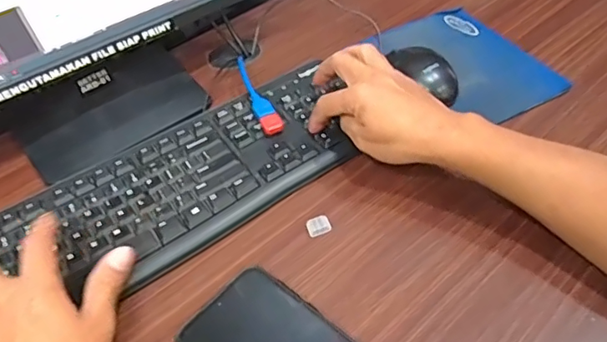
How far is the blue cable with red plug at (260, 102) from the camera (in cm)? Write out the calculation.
Edge pixels: (237, 57), (281, 132)
Physical size: about 9.1 cm
Apparent size = sqrt((281 - 237)^2 + (132 - 57)^2) = 87 px
Focal length: about 520 px
Distance from the camera = focal length * physical size / apparent size = 520 * 9.1 / 87 = 54.4 cm
